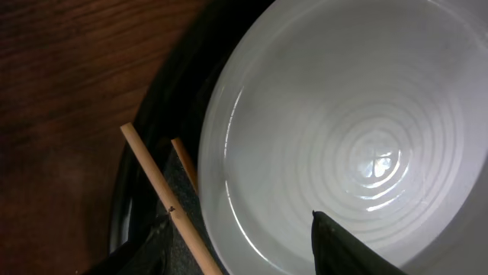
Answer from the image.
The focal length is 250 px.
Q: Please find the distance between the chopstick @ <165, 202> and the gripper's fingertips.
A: 3.4 cm
